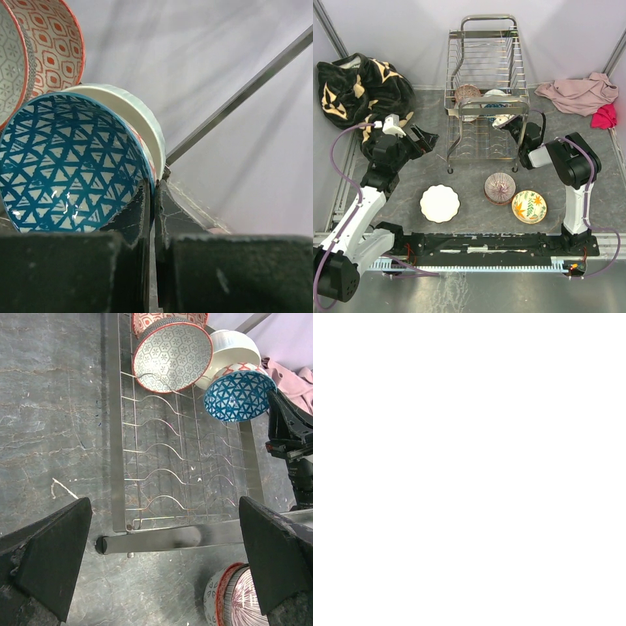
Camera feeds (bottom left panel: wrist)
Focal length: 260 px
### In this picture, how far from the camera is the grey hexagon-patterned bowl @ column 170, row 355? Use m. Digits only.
0.400

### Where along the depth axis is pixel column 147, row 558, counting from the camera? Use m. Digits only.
0.361

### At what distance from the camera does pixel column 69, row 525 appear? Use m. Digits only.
0.117

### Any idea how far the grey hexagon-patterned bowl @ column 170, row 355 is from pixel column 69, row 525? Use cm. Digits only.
35.6

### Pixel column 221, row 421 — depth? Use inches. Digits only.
21.7

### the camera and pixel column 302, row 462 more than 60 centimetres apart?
no

